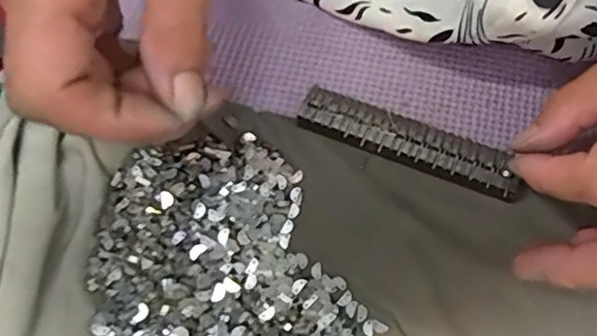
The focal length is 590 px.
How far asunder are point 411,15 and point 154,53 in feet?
0.38

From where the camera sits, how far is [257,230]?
24.5 cm

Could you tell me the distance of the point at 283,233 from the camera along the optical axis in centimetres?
24.5

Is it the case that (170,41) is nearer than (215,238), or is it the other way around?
(170,41)

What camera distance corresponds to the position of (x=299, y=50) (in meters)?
0.29

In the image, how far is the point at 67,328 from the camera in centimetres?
23.3

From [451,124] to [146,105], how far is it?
135mm

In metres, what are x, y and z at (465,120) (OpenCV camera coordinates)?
(0.078, -0.022, 0.264)

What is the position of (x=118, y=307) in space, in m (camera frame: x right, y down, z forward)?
(-0.062, 0.050, 0.234)

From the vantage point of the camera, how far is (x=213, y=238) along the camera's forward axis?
24.2 cm

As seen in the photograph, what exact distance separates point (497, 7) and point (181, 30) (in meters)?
0.11

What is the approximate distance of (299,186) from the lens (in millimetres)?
252

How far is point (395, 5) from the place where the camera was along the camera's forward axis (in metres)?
0.27

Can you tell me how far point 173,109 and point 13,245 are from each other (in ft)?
0.27

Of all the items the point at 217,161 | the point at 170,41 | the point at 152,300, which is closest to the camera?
the point at 170,41

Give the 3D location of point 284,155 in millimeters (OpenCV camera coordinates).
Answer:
(-4, -6, 259)

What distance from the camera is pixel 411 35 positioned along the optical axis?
0.25m

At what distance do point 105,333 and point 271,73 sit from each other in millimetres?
128

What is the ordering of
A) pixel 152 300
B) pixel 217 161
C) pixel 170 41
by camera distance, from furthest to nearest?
1. pixel 217 161
2. pixel 152 300
3. pixel 170 41

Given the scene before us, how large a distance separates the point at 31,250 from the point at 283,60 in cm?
12.9

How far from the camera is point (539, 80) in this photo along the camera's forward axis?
10.59 inches
